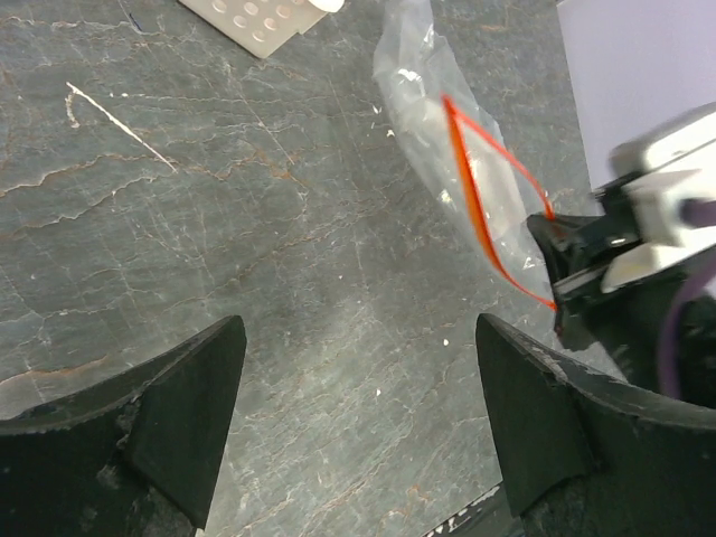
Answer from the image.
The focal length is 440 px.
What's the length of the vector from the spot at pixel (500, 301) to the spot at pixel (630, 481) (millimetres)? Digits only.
442

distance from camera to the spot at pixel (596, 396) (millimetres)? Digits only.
79

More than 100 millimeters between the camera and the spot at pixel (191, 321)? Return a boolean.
true

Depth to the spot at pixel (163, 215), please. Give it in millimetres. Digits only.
256

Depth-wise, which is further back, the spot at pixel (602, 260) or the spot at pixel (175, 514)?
spot at pixel (602, 260)

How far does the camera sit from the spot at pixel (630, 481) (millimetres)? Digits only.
63

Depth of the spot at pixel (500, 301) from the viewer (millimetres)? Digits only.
490

